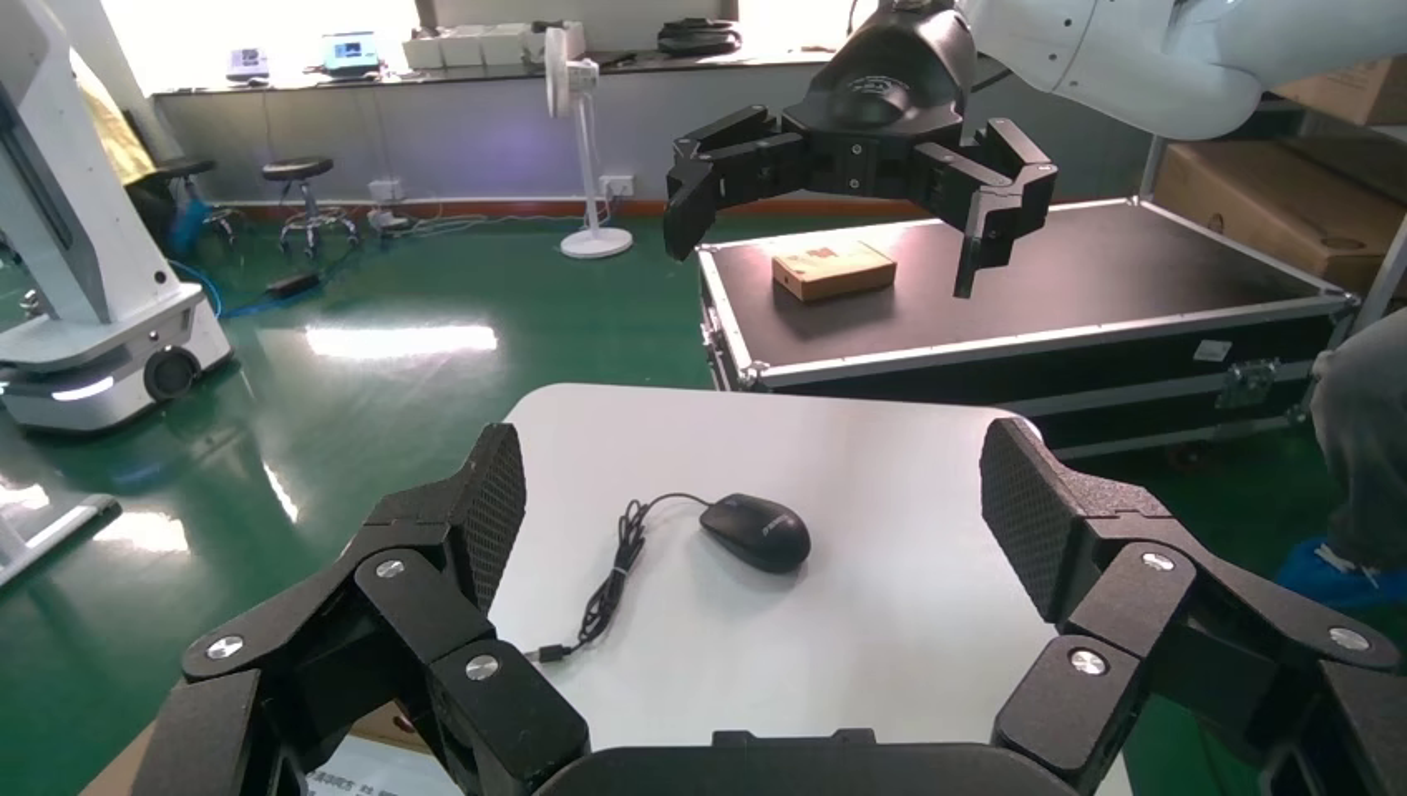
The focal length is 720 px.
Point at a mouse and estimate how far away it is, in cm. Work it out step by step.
Pixel: (759, 529)
Edges: (718, 502), (803, 559)
Size in the image = √((803 − 718)² + (559 − 502)²) = 102 px
Actual size ≈ 9.2 cm
Distance from the camera = focal length × actual size / size in the image = 720 × 9.2 / 102 = 64.9 cm
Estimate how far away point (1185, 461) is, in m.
1.969
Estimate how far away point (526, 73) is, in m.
3.585
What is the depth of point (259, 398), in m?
2.493
